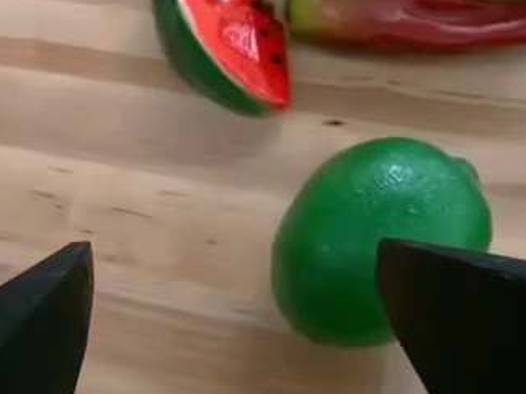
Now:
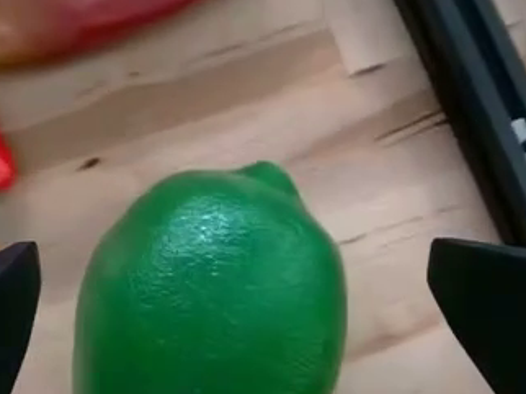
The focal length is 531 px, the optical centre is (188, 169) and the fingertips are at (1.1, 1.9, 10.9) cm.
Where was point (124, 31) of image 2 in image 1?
[404, 48]
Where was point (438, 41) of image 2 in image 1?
out of view
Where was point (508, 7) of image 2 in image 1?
out of view
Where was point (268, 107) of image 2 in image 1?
[478, 144]
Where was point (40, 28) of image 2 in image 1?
[352, 22]
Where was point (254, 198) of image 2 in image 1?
[448, 165]
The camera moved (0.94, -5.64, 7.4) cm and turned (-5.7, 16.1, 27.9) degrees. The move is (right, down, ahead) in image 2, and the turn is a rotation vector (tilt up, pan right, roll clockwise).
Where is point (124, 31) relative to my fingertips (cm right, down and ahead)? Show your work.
In image 1: (404, 48)
Lens distortion: small
With the camera's turn undone = (404, 48) rotated by (5.7, -16.1, -27.9) degrees = (163, -50)
Parallax in y = -50 − 31 = -81 px
Pixels from centre = -50 − 169 = -219 px
Depth = (focal length × move down − pixels from centre × move ahead) ÷ parallax = (531 × (-5.64) − (-219) × 7.4) ÷ (-81) = (-2994.84 − (-1620.6)) ÷ (-81) = -1374.24 ÷ (-81) = 17.0 cm
Right of the camera = (x − centre x) × depth ÷ focal length = (124 − 188) × 17.0 ÷ 531 = -2.0 cm
Down from the camera = (y − centre y) × depth ÷ focal length = (31 − 169) × 17.0 ÷ 531 = -4.4 cm
Offset = (right, down, depth) − fingertips = (-2.0, -4.4, 17.0) − (1.1, 1.9, 10.9) = (-3.1, -6.3, 6.1) cm
Between the fingers? no
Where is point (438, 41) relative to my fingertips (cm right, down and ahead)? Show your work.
In image 1: out of view, so can't triangulate
Estimated depth ≈ 17.8 cm
Right of the camera = (x − centre x) × depth ÷ focal length = (438 − 188) × 17.8 ÷ 531 = 8.4 cm
Down from the camera = (y − centre y) × depth ÷ focal length = (41 − 169) × 17.8 ÷ 531 = -4.3 cm
Offset = (right, down, depth) − fingertips = (8.4, -4.3, 17.8) − (1.1, 1.9, 10.9) = (7.3, -6.2, 6.9) cm
Between the fingers? no
